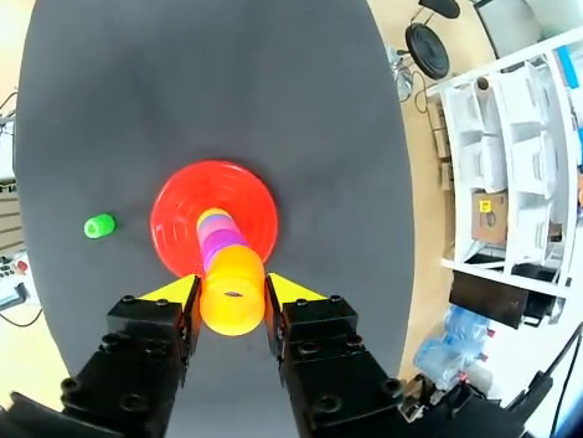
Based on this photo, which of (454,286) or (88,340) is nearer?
(88,340)

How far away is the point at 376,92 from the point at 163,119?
1.180ft

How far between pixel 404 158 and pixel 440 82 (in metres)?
1.436

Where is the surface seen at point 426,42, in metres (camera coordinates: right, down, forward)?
(0.720, -0.811, 0.955)

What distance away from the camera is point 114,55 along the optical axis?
10.46 inches

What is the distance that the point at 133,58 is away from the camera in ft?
0.911

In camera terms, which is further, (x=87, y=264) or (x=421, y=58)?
(x=421, y=58)

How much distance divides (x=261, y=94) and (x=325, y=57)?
0.139m

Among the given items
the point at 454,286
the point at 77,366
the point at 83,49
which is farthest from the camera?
the point at 454,286

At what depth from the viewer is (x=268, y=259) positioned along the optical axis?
380 millimetres

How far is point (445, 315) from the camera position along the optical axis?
1.665 metres

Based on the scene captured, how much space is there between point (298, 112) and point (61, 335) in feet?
1.786

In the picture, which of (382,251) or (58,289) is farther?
(382,251)

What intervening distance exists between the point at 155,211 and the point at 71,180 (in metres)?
0.145

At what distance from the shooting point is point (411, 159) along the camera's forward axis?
1.367 metres

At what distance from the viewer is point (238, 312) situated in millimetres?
96

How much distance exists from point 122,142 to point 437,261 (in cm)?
176.3

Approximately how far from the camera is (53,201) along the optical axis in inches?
10.40

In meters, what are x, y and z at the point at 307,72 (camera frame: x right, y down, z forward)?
(0.032, -0.227, 0.368)

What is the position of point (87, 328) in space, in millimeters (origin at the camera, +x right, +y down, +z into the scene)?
(-309, 192, 299)

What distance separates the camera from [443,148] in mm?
1418

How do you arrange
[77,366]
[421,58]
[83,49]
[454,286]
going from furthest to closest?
[454,286]
[421,58]
[77,366]
[83,49]

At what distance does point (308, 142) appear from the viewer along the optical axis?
1.247 ft
